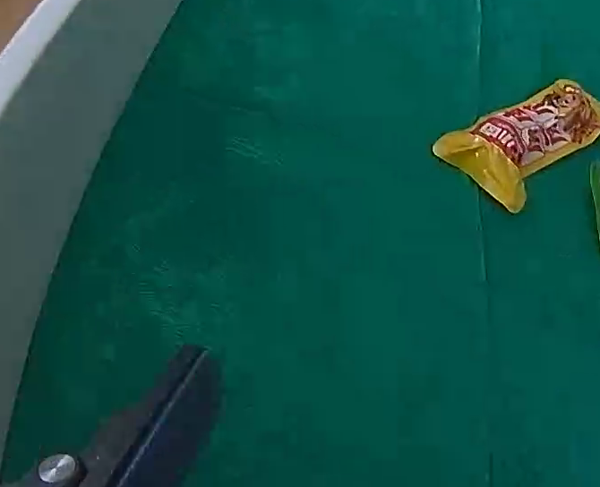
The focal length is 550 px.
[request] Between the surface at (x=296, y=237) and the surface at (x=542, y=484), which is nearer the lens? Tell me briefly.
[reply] The surface at (x=542, y=484) is nearer the lens.
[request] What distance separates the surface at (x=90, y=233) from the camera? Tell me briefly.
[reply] That's 24.8 cm.
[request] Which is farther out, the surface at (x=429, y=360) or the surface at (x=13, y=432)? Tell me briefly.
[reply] The surface at (x=429, y=360) is further away.
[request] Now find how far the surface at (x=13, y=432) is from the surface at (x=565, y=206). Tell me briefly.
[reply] 32.2 cm
